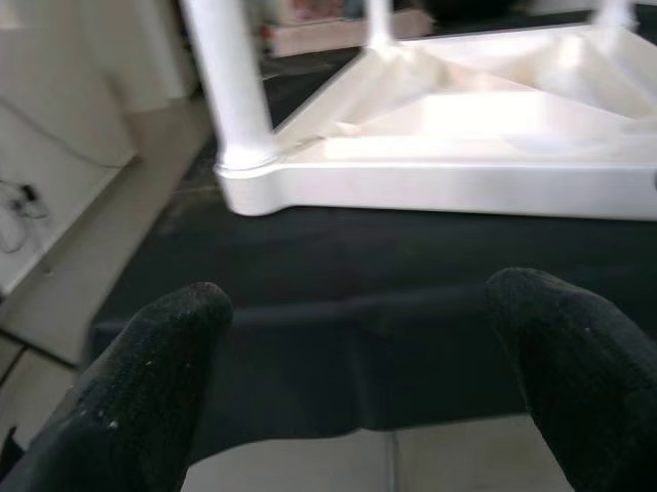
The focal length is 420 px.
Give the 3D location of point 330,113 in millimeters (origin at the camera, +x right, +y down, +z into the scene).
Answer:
(-2, -128, 401)

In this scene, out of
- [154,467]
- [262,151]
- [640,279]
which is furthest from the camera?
[262,151]

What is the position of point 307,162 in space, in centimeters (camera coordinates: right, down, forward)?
(-1.8, -6.2, 30.7)

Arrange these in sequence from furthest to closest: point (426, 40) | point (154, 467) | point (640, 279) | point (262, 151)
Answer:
point (426, 40) → point (262, 151) → point (640, 279) → point (154, 467)

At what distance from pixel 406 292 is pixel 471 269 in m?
0.042

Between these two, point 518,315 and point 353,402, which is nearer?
point 518,315

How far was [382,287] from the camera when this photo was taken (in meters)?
0.234

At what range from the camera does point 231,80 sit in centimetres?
27.1

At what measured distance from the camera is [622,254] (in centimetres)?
23.0

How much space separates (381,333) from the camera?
0.222 m

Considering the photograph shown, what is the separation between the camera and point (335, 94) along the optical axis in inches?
17.07

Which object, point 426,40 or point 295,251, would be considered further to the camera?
point 426,40

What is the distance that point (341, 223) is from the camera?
0.959 ft

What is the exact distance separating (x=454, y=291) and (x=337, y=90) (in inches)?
11.59

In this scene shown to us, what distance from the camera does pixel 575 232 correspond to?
25.1 centimetres

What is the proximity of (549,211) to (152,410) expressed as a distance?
264 millimetres

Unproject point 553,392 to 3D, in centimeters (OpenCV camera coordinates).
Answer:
(4.0, 2.6, 7.4)

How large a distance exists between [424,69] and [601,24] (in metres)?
0.226

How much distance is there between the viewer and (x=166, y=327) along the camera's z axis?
7.6cm

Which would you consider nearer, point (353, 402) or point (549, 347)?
point (549, 347)

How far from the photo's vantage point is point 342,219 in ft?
0.972

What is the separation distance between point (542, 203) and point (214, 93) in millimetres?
229

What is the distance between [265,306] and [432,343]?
0.093m
